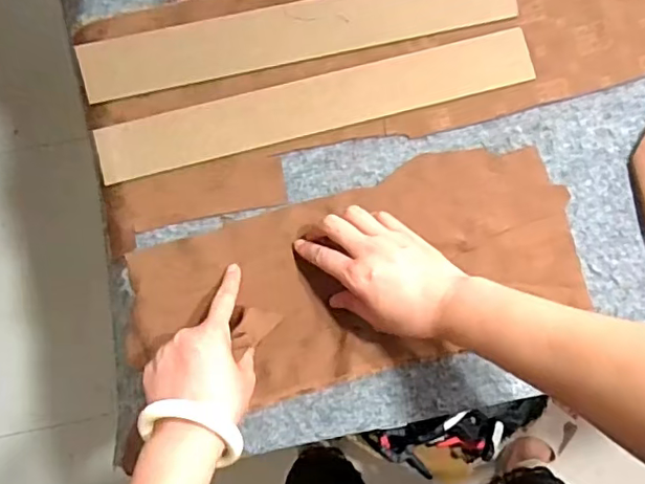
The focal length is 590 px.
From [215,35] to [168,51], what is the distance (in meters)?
0.05

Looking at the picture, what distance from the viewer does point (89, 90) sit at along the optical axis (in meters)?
0.56

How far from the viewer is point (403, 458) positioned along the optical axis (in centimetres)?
99.0

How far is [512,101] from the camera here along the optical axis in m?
0.56

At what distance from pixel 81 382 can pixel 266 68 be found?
108.2cm

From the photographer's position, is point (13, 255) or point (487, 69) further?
point (13, 255)

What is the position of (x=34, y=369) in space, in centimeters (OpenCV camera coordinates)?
(-64.5, 28.5, 136.0)

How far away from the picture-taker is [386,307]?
18.19 inches

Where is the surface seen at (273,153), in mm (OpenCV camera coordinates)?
(-46, -83, 559)

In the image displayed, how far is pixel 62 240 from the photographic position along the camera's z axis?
4.537 ft

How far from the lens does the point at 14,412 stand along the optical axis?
4.459 feet

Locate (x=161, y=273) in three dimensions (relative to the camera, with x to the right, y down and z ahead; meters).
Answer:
(-0.145, 0.029, 0.542)

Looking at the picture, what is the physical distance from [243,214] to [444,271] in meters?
0.20

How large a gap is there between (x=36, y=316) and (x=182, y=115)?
0.97m

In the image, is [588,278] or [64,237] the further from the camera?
[64,237]

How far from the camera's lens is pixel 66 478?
1369 mm

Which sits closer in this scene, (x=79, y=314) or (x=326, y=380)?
(x=326, y=380)

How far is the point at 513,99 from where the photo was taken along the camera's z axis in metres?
0.56

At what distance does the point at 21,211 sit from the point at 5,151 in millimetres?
139

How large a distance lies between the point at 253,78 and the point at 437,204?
0.21m

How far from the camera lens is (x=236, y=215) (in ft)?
1.83
